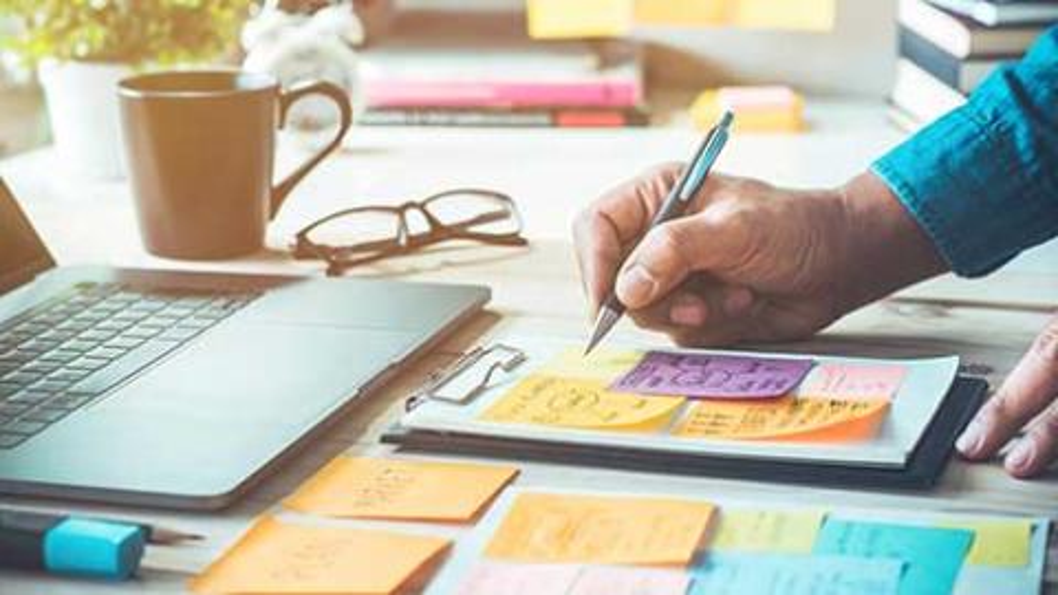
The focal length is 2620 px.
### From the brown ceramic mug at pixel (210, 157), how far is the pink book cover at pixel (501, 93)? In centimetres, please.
About 43.3 cm apart.

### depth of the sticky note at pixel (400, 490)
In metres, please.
Depth: 1.067 m.

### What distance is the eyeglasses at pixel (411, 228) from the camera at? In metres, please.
About 1.503 m.

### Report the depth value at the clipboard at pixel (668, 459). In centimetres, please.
That's 108.4 cm.

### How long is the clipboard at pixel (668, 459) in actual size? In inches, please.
Roughly 9.2 in.

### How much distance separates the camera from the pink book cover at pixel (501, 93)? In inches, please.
Roughly 72.1 in.

